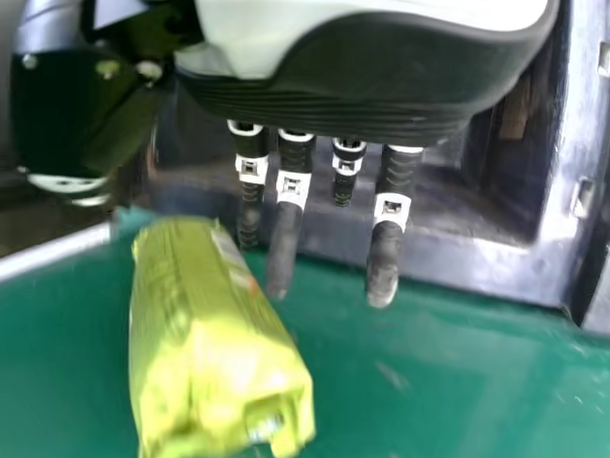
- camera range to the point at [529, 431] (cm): 11.7
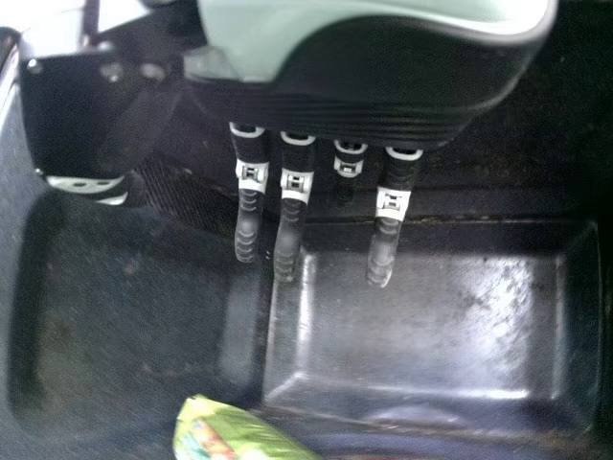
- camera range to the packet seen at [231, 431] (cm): 13.5
